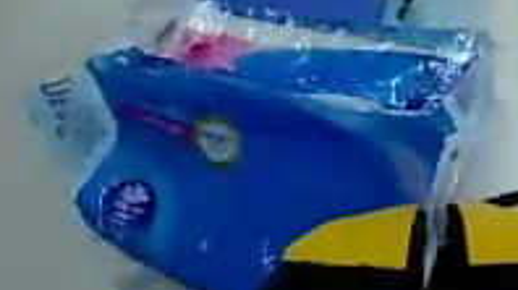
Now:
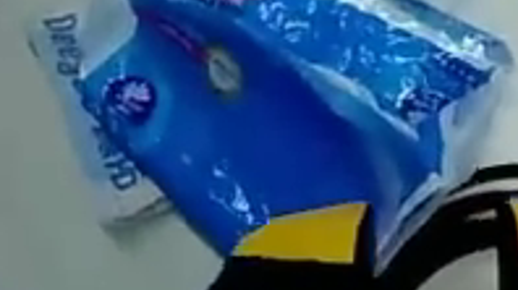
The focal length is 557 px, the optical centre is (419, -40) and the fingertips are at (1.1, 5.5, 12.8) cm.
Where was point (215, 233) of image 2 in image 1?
out of view
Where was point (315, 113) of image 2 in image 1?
[328, 146]
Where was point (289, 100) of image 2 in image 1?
[297, 140]
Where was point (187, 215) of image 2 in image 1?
[191, 284]
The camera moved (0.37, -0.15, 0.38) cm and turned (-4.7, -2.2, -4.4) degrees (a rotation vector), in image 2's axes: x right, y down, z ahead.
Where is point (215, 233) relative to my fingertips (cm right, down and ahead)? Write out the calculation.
Same point in image 1: out of view, so can't triangulate
Depth by eye ≈ 15.9 cm
Right of the camera ≈ -6.7 cm
Down from the camera ≈ 9.1 cm
Offset = (right, down, depth) − fingertips = (-6.7, 9.1, 15.9) − (1.1, 5.5, 12.8) = (-7.8, 3.6, 3.1) cm
Would the fingertips close on that exact spot? no
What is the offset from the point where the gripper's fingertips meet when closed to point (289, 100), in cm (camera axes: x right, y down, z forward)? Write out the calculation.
Same point in image 1: (297, 140)
Lens distortion: too large to triangulate
Depth by eye ≈ 16.6 cm
Right of the camera ≈ -4.1 cm
Down from the camera ≈ 4.4 cm
Offset = (right, down, depth) − fingertips = (-4.1, 4.4, 16.6) − (1.1, 5.5, 12.8) = (-5.2, -1.1, 3.8) cm
Would the fingertips close on that exact spot? no
